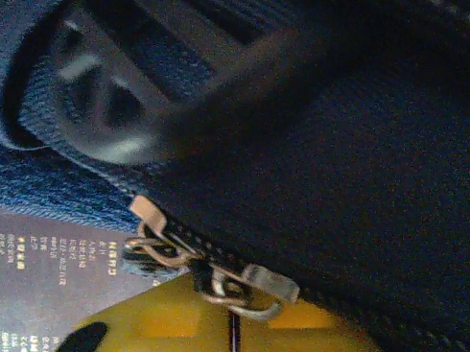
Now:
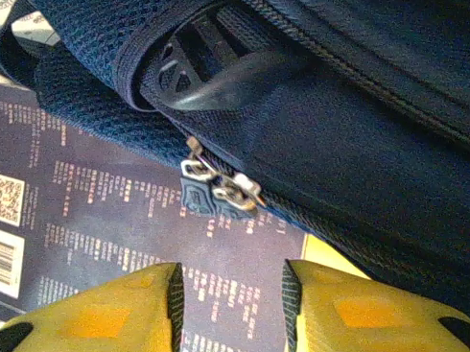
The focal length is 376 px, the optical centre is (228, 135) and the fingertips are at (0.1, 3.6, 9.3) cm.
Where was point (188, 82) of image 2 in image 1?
[135, 100]
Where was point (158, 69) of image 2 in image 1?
[56, 76]
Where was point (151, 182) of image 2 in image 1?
[56, 236]
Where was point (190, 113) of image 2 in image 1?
[137, 165]
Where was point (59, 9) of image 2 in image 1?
out of view
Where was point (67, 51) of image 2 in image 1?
out of view
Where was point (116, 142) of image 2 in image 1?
out of view
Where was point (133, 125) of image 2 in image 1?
[15, 166]
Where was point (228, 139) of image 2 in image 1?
[222, 203]
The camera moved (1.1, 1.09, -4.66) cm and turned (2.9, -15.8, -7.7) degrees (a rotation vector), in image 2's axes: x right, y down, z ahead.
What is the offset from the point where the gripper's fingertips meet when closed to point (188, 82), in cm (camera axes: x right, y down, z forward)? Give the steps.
Same point in image 1: (135, 100)
Lens distortion: small
With the camera's turn undone = (135, 100) rotated by (-2.9, 15.8, 7.7) degrees = (244, 115)
Parallax in x = 244 - 188 = 56 px
Pixels from centre = 244 - 228 = 16 px
Depth = (focal length * move right - pixels from centre * move ahead) / parallax = (376 * 1.1 - 16 * (-4.66)) / 56 = (413.6 - (-74.56)) / 56 = 488.16 / 56 = 8.7 cm
Right of the camera = (x - centre x) * depth / focal length = (188 - 228) * 8.7 / 376 = -0.9 cm
Down from the camera = (y - centre y) * depth / focal length = (82 - 135) * 8.7 / 376 = -1.2 cm
Offset = (right, down, depth) - fingertips = (-0.9, -1.2, 8.7) - (0.1, 3.6, 9.3) = (-1.0, -4.8, -0.6) cm
Between the fingers? no
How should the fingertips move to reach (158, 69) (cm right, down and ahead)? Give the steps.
Same point in image 1: (56, 76)
Lens distortion: small
With the camera's turn undone = (56, 76) rotated by (-2.9, 15.8, 7.7) degrees = (178, 85)
Parallax in x = 178 - 158 = 20 px
Pixels from centre = 178 - 228 = -50 px
Depth = (focal length * move right - pixels from centre * move ahead) / parallax = (376 * 1.1 - (-50) * (-4.66)) / 20 = (413.6 - 233) / 20 = 180.6 / 20 = 9.0 cm
Right of the camera = (x - centre x) * depth / focal length = (158 - 228) * 9.0 / 376 = -1.7 cm
Down from the camera = (y - centre y) * depth / focal length = (69 - 135) * 9.0 / 376 = -1.6 cm
Offset = (right, down, depth) - fingertips = (-1.7, -1.6, 9.0) - (0.1, 3.6, 9.3) = (-1.8, -5.2, -0.3) cm
Between the fingers? no
